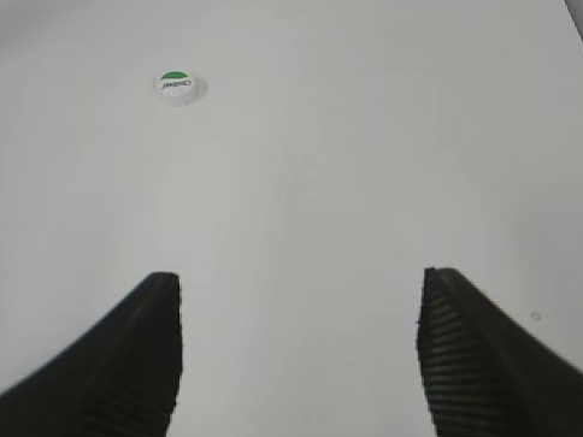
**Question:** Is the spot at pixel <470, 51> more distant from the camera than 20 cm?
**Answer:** Yes.

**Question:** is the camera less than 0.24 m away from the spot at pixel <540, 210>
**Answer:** No.

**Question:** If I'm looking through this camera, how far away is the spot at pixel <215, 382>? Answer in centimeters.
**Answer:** Looks like 36.0 cm.

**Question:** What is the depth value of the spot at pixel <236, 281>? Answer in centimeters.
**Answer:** Roughly 40.1 cm.

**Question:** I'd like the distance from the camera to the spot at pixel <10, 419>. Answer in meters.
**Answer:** Maybe 0.073 m.

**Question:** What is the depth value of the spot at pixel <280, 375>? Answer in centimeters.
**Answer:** Depth: 36.4 cm.

